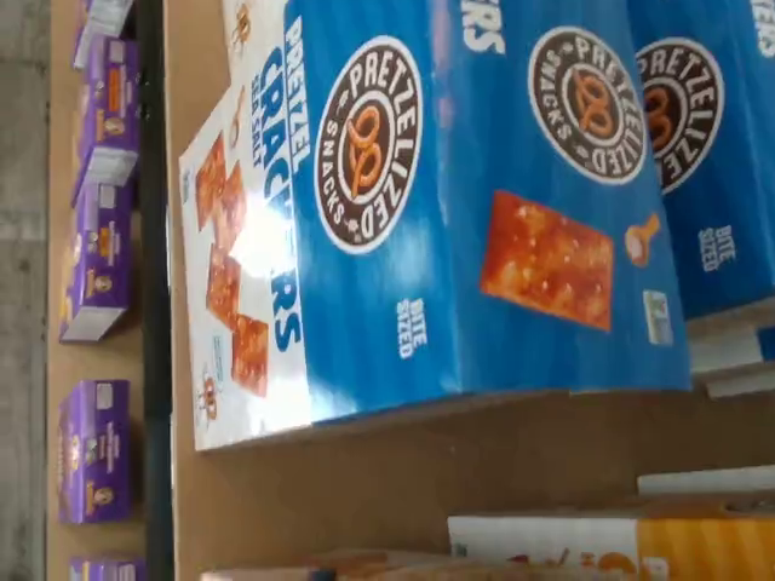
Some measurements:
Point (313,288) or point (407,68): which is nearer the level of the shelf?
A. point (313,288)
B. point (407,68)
A
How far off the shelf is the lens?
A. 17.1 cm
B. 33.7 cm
B
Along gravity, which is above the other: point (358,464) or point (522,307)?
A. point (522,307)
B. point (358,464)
A
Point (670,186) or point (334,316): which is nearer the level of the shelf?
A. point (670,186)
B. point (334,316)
B
